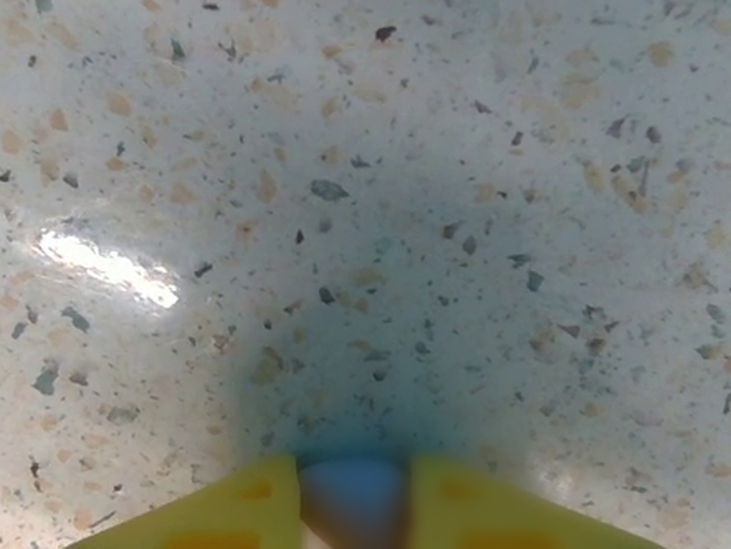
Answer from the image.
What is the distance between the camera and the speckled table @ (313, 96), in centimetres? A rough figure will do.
~8 cm
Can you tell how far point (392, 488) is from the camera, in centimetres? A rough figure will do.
~9 cm
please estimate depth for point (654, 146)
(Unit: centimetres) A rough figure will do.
~8 cm
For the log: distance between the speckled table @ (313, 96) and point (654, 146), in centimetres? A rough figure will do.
~4 cm
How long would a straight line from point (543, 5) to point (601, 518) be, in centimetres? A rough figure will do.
~7 cm
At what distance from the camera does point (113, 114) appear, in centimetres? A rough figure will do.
~8 cm
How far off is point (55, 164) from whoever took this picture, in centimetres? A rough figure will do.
~8 cm
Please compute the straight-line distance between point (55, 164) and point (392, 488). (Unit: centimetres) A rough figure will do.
~6 cm
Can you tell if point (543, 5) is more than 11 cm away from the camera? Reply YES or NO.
NO
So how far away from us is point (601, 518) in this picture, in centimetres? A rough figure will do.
~10 cm
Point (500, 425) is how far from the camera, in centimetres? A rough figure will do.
~9 cm
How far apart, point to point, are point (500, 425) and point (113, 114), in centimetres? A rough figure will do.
~7 cm
